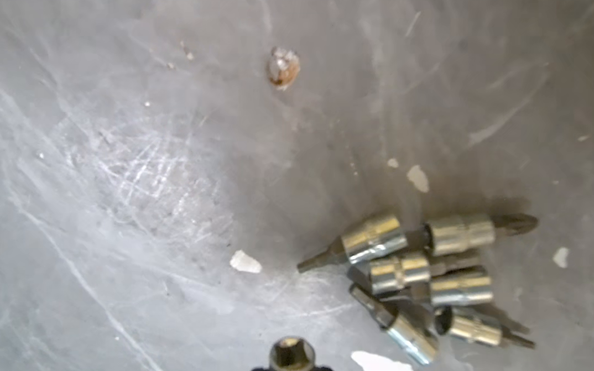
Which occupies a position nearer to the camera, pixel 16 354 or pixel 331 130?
pixel 331 130

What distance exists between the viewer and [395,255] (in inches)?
4.66

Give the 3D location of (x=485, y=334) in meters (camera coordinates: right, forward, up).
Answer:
(0.060, 0.124, -0.044)

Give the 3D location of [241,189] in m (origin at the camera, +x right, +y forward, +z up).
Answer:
(-0.017, 0.115, -0.001)

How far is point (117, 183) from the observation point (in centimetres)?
11.3

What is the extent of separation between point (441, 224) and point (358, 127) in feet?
0.120

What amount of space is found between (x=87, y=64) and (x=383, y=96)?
0.278 feet

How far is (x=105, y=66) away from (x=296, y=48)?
2.13 inches

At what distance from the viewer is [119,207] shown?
11.6 cm

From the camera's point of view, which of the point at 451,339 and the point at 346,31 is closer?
the point at 346,31

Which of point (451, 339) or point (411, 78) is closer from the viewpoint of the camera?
point (411, 78)

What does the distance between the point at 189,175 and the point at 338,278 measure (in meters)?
0.057

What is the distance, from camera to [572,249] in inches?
4.90

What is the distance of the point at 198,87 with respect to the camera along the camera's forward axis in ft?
0.347

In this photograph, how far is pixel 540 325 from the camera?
133 mm

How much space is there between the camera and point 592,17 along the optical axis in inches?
4.05

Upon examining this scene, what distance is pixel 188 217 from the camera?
11.7cm

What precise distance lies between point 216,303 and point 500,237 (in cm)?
9.5

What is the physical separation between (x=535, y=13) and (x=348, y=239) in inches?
3.05

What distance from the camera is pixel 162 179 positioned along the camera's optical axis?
0.114 meters

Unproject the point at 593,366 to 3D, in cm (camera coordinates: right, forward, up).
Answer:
(10.5, 13.9, -6.0)
